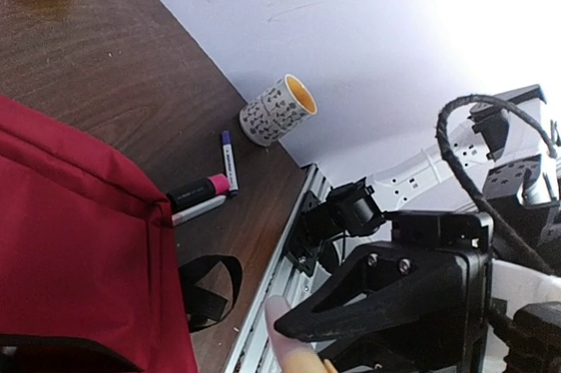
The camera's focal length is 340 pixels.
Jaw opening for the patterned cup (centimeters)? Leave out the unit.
8.1
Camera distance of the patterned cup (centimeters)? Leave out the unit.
54.0
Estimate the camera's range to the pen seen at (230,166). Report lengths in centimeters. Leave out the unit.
50.0
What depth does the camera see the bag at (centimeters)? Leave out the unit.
17.4
